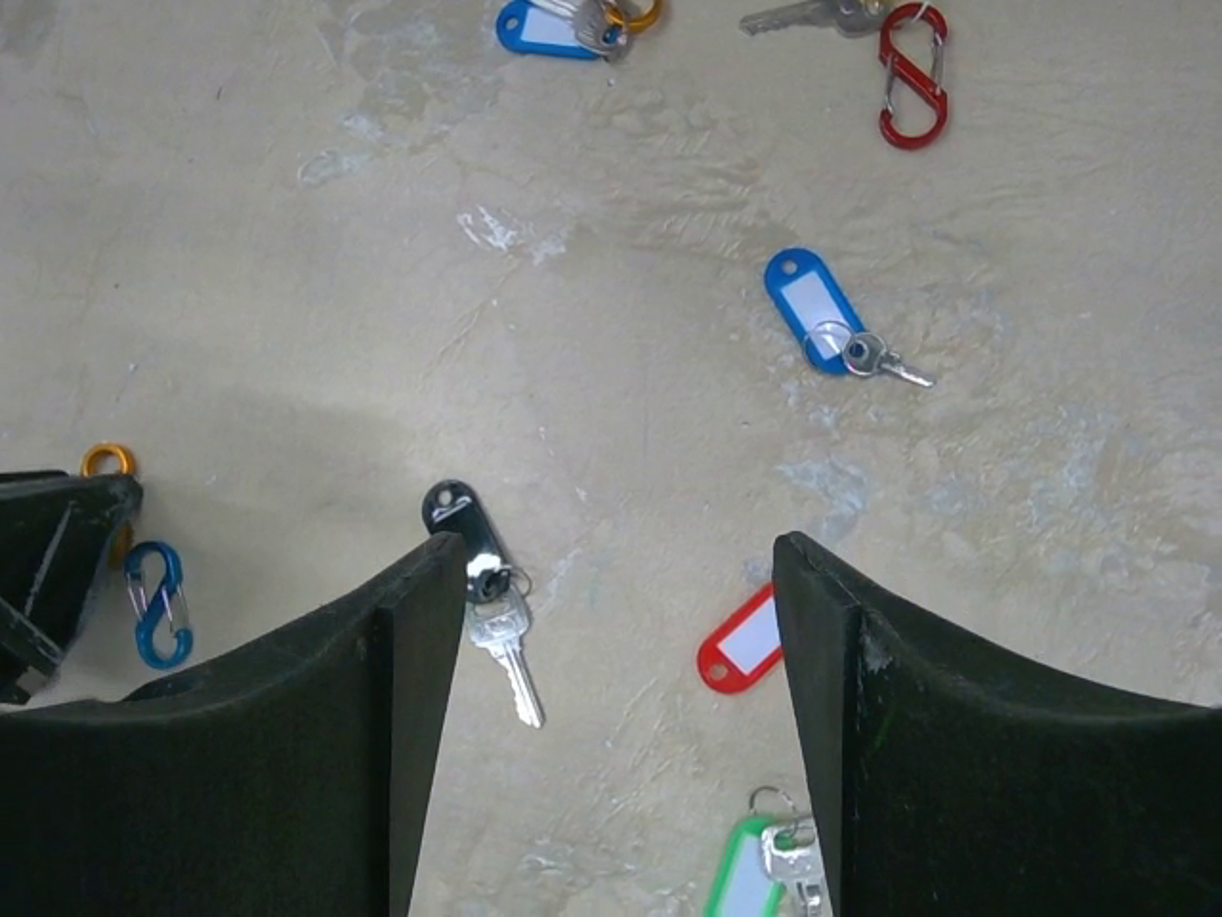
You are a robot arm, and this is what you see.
the blue-tagged key near 812,304 grip opening: 2.2cm
the blue-tagged key near 812,304 maximum length: 4.1cm
3D dist the red clip near 927,85 to the red-tagged key near 739,650: 20.6cm
the blue-tagged key near 812,304 camera depth: 26.2cm
sensor-to-red-tagged key near 739,650 distance: 25.8cm
